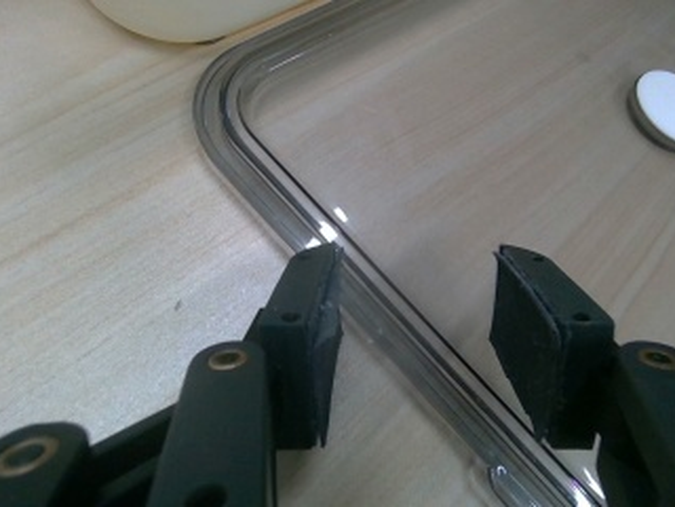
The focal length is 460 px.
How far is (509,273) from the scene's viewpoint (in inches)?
3.25

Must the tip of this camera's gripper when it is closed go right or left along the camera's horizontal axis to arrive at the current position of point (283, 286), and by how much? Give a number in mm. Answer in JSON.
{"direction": "left", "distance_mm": 28}

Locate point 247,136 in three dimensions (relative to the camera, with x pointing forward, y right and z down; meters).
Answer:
(0.129, -0.025, -0.032)

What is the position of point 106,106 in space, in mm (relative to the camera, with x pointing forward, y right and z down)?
(125, -61, -39)

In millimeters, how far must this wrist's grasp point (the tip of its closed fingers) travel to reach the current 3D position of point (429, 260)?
15

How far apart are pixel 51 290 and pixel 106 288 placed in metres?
0.011

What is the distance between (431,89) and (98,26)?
0.101 meters

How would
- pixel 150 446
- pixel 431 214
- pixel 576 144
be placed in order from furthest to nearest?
pixel 576 144, pixel 431 214, pixel 150 446

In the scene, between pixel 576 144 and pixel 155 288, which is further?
pixel 576 144

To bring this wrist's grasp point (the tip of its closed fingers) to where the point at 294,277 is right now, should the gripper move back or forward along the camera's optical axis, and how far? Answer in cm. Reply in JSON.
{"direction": "back", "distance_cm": 3.0}

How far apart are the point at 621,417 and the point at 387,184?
0.087m

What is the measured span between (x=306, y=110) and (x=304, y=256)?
0.207 ft

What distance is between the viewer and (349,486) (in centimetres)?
9.8

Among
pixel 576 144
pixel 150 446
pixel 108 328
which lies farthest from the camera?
pixel 576 144

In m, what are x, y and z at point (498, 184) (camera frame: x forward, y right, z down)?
(0.140, 0.051, -0.022)

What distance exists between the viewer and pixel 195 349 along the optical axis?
0.344 ft

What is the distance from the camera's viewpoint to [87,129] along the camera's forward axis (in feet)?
0.399

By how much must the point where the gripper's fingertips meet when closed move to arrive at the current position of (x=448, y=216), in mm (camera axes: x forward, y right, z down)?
(19, 14, -18)

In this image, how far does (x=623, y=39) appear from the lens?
18.7cm

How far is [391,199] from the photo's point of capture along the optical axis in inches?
5.13

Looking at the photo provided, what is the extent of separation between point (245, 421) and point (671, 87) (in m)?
0.201

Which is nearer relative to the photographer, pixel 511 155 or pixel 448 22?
pixel 511 155

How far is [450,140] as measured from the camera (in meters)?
0.144

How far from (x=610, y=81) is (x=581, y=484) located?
0.150m

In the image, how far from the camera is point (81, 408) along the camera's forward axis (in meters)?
0.096

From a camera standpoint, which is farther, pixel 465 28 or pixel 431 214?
pixel 465 28

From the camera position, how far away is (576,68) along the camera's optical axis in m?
0.172
